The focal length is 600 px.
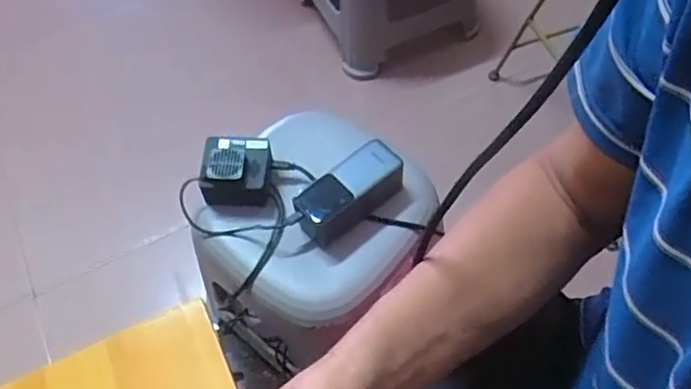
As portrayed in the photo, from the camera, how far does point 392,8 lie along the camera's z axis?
110.3cm

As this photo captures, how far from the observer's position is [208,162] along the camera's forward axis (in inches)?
27.33

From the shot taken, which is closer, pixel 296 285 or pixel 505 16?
pixel 296 285

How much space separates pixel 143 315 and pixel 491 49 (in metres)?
0.888

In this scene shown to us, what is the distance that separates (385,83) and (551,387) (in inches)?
30.78

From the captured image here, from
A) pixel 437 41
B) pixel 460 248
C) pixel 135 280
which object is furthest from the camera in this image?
pixel 437 41

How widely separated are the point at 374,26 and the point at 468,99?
0.231 meters

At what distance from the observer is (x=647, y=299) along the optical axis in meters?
0.320

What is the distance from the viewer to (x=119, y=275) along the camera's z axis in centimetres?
101.2

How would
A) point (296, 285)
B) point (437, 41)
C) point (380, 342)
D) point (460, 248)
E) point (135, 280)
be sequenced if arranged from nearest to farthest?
point (380, 342), point (460, 248), point (296, 285), point (135, 280), point (437, 41)

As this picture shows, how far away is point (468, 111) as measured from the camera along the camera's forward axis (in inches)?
45.62

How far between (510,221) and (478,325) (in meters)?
0.071

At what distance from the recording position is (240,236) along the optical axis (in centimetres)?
70.0

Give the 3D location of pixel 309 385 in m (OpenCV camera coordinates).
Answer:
(-0.019, 0.101, 0.316)

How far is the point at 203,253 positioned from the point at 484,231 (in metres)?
0.452

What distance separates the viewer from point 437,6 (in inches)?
45.88

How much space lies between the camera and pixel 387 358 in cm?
33.7

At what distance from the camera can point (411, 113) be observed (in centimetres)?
114.2

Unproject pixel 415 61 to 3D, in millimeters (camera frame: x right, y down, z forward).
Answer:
(144, -274, 1237)

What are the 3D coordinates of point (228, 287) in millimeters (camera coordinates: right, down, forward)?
(-153, 121, 780)

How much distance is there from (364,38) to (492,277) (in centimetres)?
83.2

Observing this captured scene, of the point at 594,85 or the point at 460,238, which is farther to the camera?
the point at 460,238

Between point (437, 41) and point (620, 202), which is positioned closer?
point (620, 202)
